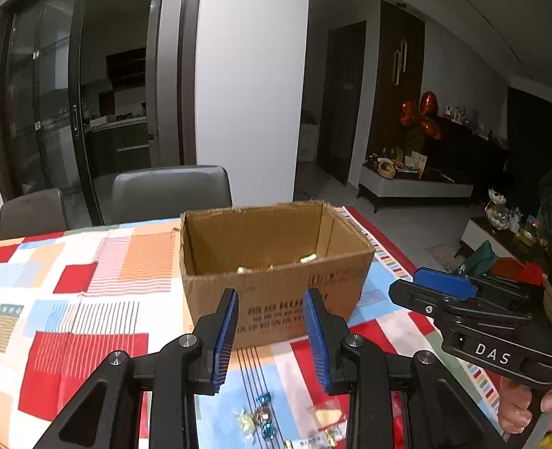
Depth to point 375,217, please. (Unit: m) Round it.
2.27 m.
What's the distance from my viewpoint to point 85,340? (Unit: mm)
271 mm.
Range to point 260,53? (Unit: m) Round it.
1.06 m.
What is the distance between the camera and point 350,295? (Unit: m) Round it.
0.31 m.
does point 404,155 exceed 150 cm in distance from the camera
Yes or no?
Yes.
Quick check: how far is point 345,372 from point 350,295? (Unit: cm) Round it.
26 cm.
